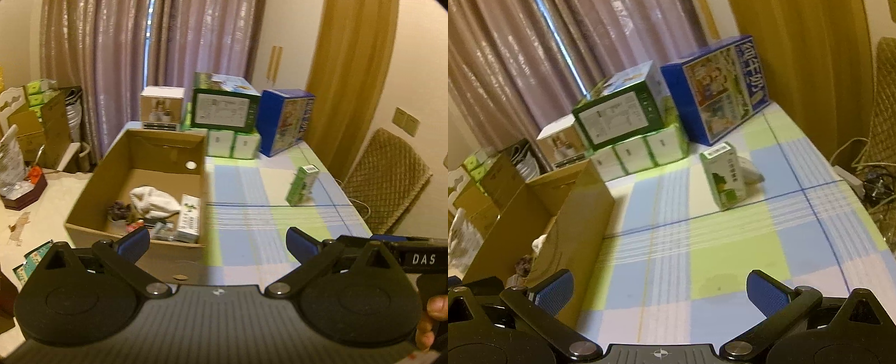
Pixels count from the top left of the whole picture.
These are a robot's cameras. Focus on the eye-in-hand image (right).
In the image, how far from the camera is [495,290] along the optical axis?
0.175m

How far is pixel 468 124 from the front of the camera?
1.622 metres

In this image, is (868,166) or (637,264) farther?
(868,166)

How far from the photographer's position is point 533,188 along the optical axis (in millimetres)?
621

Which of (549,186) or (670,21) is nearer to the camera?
(549,186)

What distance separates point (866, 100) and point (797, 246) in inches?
32.50

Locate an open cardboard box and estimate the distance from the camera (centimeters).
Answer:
[580,218], 47.4 centimeters

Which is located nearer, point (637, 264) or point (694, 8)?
point (637, 264)

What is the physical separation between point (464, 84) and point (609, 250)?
6.477ft

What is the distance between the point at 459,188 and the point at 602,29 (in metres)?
1.322

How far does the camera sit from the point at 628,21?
1.331m

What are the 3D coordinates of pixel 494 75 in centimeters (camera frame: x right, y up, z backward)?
(-119.9, 77.9, -142.8)

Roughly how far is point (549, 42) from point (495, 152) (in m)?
0.783

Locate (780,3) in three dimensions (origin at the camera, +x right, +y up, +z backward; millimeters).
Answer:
(332, 553, -633)

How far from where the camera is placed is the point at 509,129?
5.626 ft

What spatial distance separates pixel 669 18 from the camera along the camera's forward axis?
1.367 m

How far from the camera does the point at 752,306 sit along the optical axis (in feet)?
1.043

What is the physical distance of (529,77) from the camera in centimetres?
149.3
